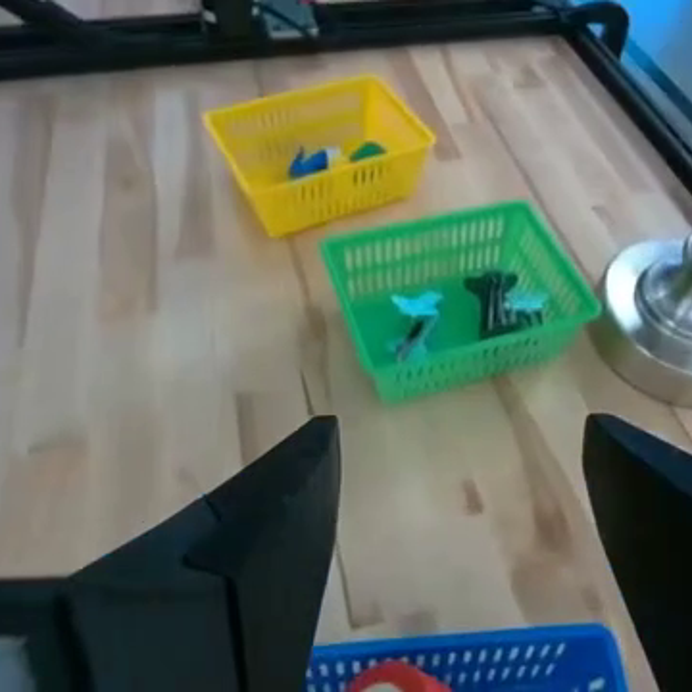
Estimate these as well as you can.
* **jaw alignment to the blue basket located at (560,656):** 0.053m right; 0.175m down.
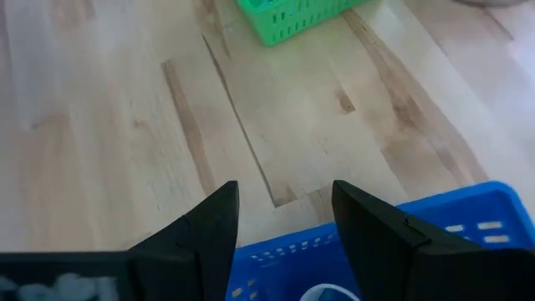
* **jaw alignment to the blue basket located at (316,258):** 0.022m right; 0.074m down.
